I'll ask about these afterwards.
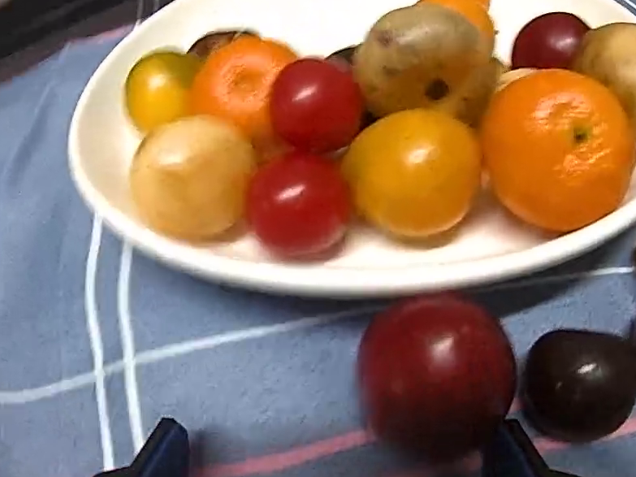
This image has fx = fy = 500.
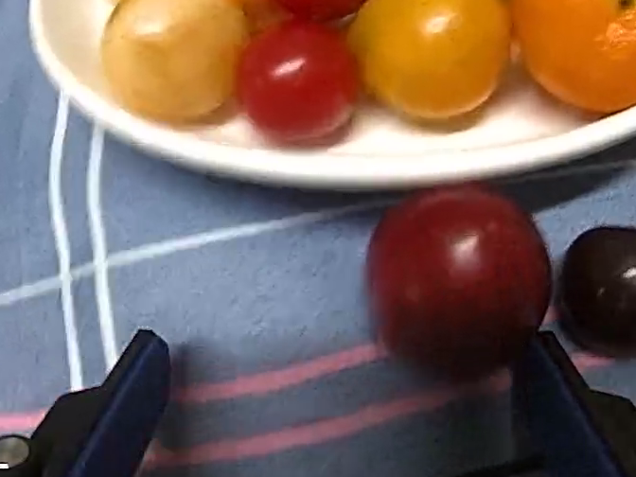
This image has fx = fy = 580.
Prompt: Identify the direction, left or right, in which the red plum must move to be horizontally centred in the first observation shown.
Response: left

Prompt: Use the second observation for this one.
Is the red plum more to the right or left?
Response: right

